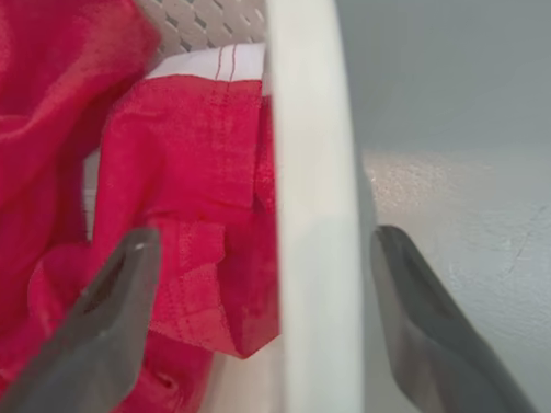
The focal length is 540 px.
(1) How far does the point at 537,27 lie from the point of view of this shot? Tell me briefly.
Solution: It's roughly 0.232 m from the lens.
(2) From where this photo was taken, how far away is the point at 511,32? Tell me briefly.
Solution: 0.234 m or so.
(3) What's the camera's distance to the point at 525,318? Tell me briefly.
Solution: I'd say 0.220 m.
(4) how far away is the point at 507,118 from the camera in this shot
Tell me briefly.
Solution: 0.230 m from the camera.
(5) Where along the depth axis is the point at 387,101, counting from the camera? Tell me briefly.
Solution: Estimated at 0.229 m.
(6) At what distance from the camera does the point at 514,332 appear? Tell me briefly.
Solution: 0.221 m or so.
